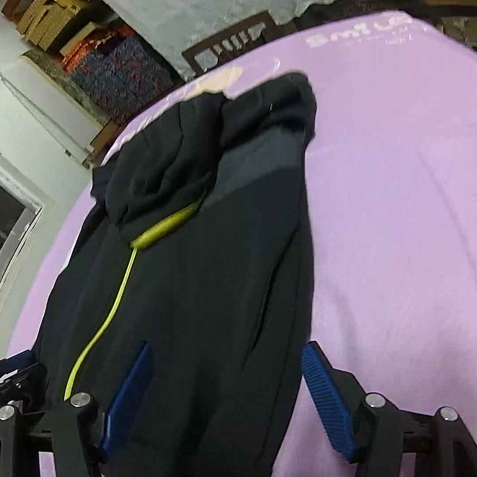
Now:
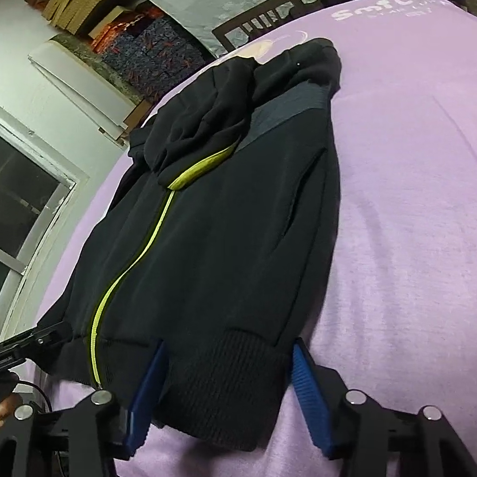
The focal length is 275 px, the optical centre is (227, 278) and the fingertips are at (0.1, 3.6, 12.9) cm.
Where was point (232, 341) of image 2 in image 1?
[211, 465]
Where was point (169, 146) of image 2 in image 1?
[130, 200]
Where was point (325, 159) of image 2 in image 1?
[298, 244]
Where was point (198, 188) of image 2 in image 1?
[162, 250]
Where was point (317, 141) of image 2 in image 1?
[290, 219]
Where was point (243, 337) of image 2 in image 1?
[223, 461]
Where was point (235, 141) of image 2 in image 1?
[200, 196]
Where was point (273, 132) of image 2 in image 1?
[241, 193]
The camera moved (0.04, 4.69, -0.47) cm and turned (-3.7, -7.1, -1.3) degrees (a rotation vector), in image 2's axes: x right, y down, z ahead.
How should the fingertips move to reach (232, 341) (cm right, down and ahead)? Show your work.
Match in image 1: (211, 465)
Lens distortion: too large to triangulate
Depth ≈ 11.7 cm
Right of the camera = (x - centre x) * depth / focal length = (232 - 227) * 11.7 / 275 = 0.2 cm
Down from the camera = (y - centre y) * depth / focal length = (341 - 278) * 11.7 / 275 = 2.7 cm
Offset = (right, down, depth) - fingertips = (0.2, 2.7, 11.7) - (0.1, 3.6, 12.9) = (0.1, -0.9, -1.2) cm
Would the fingertips close on that exact spot? maybe
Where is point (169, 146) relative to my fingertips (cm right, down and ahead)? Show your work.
Match in image 1: (130, 200)
Lens distortion: too large to triangulate
Depth ≈ 27.8 cm
Right of the camera ≈ -6.5 cm
Down from the camera ≈ -14.8 cm
Offset = (right, down, depth) - fingertips = (-6.5, -14.8, 27.8) - (0.1, 3.6, 12.9) = (-6.6, -18.4, 14.9) cm
Would the fingertips close on that exact spot? no
